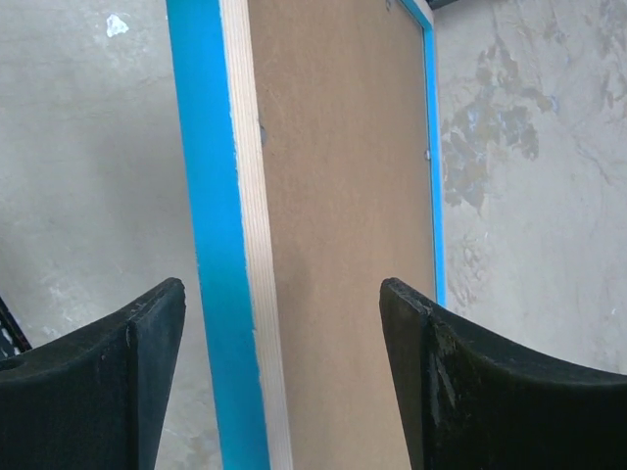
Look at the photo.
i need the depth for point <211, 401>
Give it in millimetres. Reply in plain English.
Looking through the camera, point <211, 401> is about 384 mm away.
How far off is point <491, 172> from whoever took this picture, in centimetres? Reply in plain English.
Point <491, 172> appears at a camera distance of 45.3 cm.
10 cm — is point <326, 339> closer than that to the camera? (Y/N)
N
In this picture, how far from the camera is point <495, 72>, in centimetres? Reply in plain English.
Looking through the camera, point <495, 72> is about 44.4 cm away.
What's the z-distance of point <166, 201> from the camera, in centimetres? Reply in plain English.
The depth of point <166, 201> is 35.7 cm.
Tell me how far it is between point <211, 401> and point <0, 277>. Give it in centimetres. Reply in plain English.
Between point <211, 401> and point <0, 277>, the distance is 20.7 cm.
